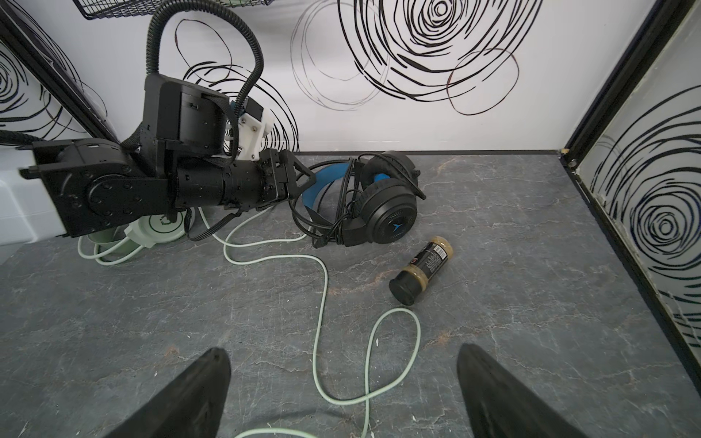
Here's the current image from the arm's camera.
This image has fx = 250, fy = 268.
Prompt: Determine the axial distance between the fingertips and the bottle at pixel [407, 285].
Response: 0.192 meters

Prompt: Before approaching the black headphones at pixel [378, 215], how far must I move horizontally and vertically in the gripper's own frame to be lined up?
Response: right 0.056 meters, down 0.071 meters

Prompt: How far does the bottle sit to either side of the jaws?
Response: right 0.090 meters

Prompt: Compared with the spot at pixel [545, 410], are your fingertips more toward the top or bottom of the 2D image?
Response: top

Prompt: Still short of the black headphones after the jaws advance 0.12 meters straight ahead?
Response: yes

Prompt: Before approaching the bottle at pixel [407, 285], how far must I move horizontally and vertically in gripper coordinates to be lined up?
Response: right 0.090 meters, down 0.136 meters

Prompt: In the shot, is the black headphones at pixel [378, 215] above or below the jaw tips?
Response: above

